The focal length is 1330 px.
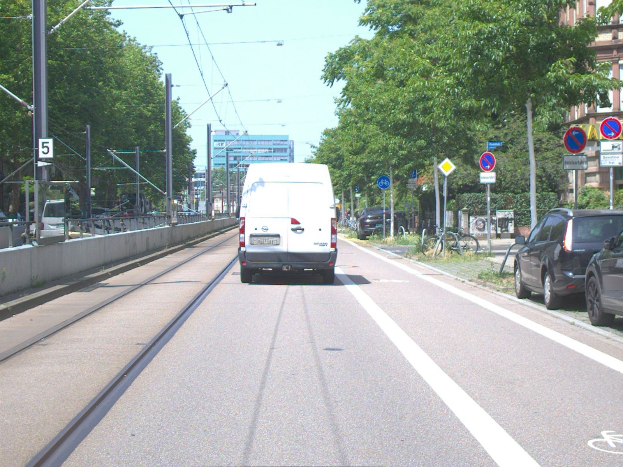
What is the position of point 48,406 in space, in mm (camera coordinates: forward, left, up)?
(10360, 2050, -1343)

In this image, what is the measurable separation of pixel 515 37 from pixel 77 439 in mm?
18097

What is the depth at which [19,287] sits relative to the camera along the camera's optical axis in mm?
21607

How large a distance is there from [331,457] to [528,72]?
1996cm

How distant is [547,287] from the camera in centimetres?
2151

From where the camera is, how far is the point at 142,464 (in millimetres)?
8126

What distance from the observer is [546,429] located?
9.61 metres

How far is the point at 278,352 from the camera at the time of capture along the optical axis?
14.6 meters

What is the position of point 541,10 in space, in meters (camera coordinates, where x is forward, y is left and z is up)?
(25.77, -4.42, 4.27)

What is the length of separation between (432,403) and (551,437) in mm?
1753

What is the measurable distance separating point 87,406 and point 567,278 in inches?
426

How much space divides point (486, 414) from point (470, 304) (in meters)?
12.0

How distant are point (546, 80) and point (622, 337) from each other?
10.8 meters

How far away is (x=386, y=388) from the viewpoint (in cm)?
1165

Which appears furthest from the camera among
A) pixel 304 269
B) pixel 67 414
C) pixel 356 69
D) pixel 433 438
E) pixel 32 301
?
pixel 356 69

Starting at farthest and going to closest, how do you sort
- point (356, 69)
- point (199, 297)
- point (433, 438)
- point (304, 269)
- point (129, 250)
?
point (356, 69) > point (129, 250) > point (304, 269) > point (199, 297) > point (433, 438)

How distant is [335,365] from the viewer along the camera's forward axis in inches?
528

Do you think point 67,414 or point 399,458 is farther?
point 67,414

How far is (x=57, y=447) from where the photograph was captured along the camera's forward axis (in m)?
8.64

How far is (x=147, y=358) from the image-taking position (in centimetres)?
1380

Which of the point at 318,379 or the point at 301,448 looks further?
the point at 318,379

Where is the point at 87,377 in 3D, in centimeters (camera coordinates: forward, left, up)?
(1218, 205, -131)
